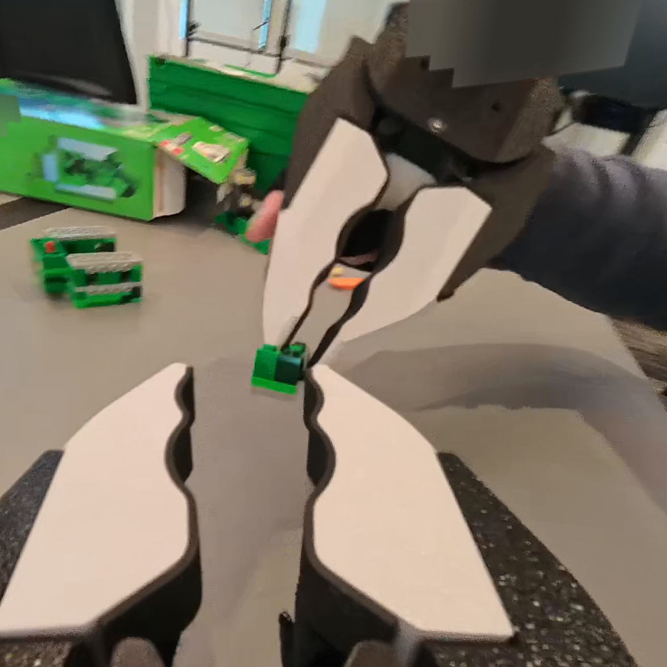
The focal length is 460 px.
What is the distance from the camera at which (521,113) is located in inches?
7.80

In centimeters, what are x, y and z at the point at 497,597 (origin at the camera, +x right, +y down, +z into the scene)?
(2.3, 3.9, 6.7)

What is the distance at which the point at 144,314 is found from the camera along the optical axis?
0.320 meters

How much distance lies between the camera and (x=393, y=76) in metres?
0.190

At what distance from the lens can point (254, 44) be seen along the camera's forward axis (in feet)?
13.432

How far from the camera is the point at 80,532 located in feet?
0.213

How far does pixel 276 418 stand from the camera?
25.9 centimetres

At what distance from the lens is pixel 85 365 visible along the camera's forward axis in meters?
0.251

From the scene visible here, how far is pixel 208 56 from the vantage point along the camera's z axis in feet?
13.563

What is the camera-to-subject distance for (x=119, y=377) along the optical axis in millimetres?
251

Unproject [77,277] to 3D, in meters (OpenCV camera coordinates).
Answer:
(-0.174, -0.036, 0.293)
